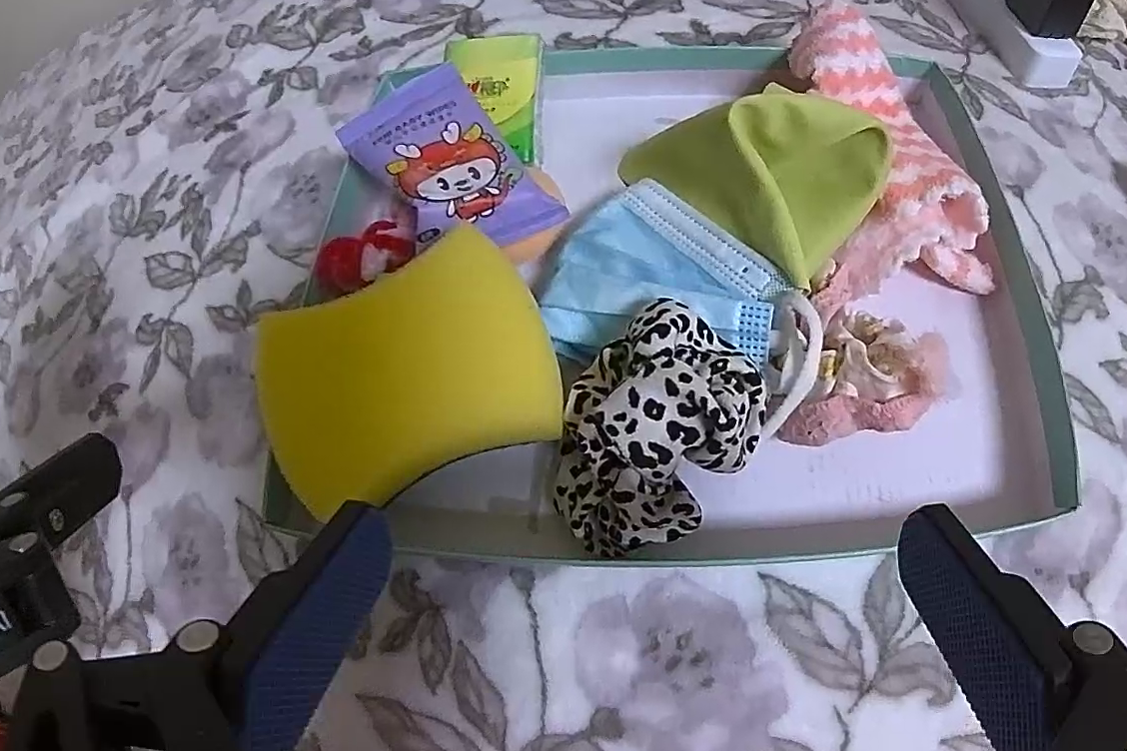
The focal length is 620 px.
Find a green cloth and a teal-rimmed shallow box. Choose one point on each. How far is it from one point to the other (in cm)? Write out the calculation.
Green cloth: pixel (786, 170), depth ≈ 21.0 cm
Teal-rimmed shallow box: pixel (997, 449), depth ≈ 20.9 cm
Offset across the image ≈ 13.7 cm
Depth offset = 21.0 - 20.9 = 0.1 cm
Distance = √(offset across the image² + depth offset²) = √(13.7² + 0.1²) = 13.7 cm
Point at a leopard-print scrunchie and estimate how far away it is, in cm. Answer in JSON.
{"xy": [664, 395], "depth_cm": 16.5}
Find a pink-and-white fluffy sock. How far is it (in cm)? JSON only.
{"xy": [930, 215], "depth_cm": 21.3}
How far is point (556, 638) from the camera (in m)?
0.190
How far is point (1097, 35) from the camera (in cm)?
32.0
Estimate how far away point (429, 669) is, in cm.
18.4
